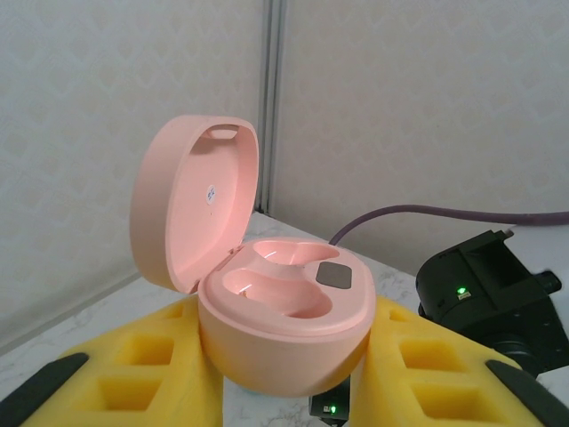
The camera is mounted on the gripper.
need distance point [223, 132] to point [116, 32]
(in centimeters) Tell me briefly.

Point [223, 132] and point [116, 32] sit about 48.4 cm from each other.

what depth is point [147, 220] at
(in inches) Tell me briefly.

The estimated depth of point [147, 220] from the camera is 2.8 in.

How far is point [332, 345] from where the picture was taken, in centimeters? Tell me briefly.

In this image, the depth of point [332, 345] is roughly 6.5 cm.

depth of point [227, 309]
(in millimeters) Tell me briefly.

Point [227, 309] lies at roughly 67 mm from the camera.

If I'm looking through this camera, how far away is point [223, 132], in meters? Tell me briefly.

Point [223, 132] is at a depth of 0.090 m.

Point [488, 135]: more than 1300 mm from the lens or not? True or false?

false

